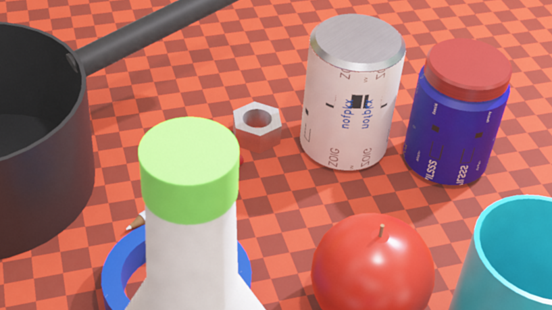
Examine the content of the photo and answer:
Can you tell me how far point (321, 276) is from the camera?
0.531 metres

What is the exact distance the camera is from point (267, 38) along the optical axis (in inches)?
31.96

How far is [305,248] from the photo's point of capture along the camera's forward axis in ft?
2.018

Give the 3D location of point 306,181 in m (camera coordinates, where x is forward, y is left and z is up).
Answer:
(0.668, -0.025, -0.021)

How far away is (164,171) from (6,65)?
0.476m

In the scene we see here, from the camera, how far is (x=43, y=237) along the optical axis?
600 millimetres

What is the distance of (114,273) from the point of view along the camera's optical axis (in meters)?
0.558

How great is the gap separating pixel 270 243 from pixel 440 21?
1.170 ft

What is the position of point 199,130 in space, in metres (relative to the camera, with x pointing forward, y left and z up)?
(0.252, 0.023, 0.007)

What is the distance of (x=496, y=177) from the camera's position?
683 mm

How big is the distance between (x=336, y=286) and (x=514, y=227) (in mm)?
125

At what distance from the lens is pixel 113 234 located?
0.615 metres

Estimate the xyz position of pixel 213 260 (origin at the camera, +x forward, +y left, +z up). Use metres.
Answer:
(0.261, 0.020, -0.034)

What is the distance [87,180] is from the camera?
2.055ft

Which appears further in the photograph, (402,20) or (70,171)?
(402,20)

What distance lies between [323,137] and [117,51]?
0.174m

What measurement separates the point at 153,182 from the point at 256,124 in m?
0.475

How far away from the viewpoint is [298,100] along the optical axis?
2.437 feet

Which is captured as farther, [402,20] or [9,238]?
[402,20]
